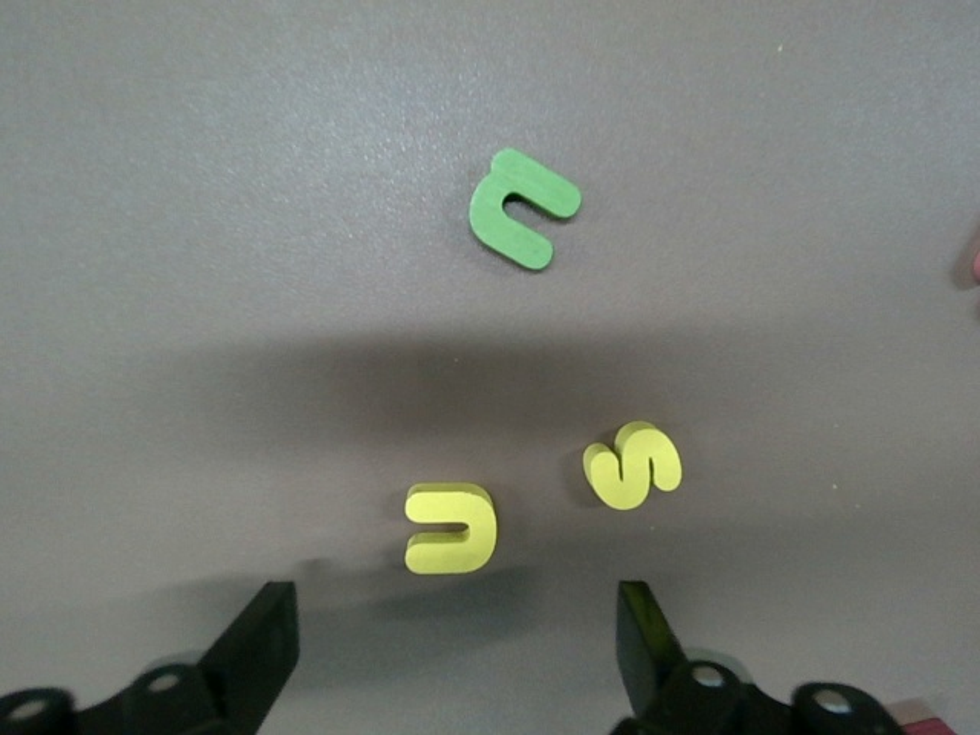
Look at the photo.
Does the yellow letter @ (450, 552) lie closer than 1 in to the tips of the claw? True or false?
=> True
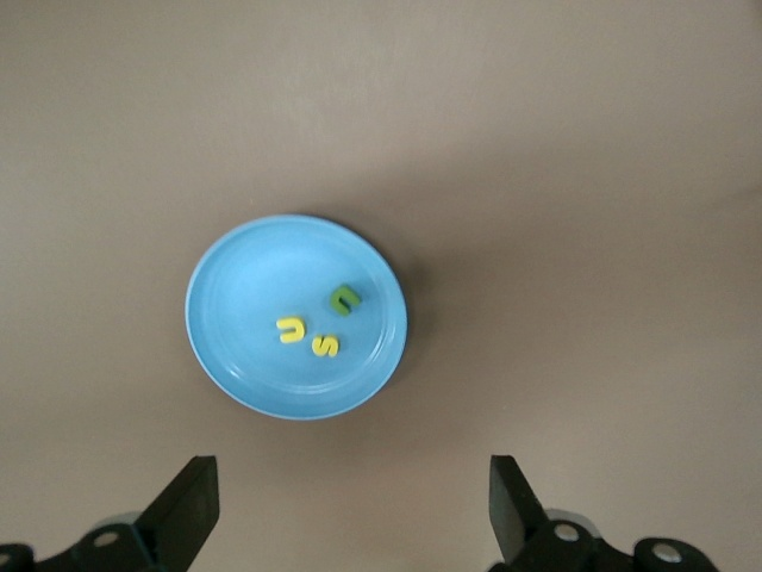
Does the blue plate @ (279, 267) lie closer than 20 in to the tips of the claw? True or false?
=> True
